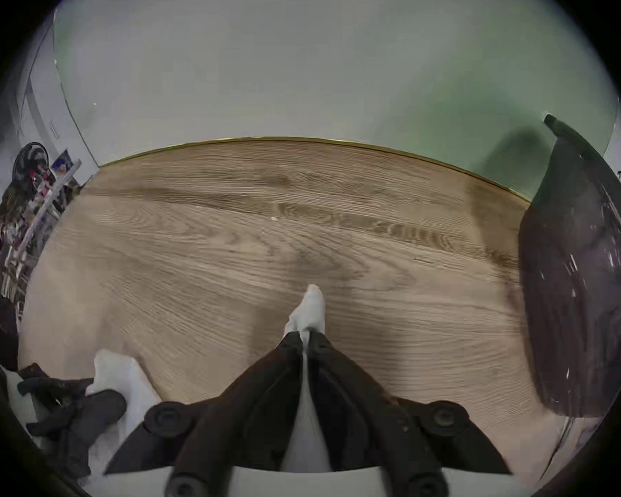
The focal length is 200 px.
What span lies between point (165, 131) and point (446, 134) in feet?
1.362

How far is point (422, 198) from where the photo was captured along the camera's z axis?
0.591 feet

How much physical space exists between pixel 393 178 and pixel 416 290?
12.7cm

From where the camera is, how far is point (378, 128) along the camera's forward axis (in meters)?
0.206

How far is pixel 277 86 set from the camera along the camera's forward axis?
17.8 centimetres

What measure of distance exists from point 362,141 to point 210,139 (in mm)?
219

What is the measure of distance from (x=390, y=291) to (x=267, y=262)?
0.297 feet

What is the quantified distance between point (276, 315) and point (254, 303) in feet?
0.056

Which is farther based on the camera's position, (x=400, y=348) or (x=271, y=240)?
(x=271, y=240)

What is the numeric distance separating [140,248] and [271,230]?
138mm

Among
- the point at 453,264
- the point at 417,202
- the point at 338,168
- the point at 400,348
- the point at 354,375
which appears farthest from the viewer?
the point at 338,168

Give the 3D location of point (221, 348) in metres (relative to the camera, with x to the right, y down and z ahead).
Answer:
(-0.057, 0.063, 0.107)

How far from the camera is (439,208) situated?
17.3 centimetres

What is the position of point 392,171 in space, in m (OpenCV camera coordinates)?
(0.094, -0.088, 0.203)

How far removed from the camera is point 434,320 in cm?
11.5

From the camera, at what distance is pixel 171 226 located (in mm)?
161

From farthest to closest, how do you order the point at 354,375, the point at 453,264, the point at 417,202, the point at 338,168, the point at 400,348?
1. the point at 338,168
2. the point at 417,202
3. the point at 453,264
4. the point at 400,348
5. the point at 354,375

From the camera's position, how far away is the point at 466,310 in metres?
0.117

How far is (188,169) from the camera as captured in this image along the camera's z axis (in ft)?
0.702

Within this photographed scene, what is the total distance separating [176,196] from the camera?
186 mm

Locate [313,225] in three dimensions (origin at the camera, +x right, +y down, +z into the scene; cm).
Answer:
(0.3, -1.9, 16.0)

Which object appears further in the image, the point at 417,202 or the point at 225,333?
the point at 417,202

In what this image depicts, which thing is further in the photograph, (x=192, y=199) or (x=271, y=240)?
(x=192, y=199)
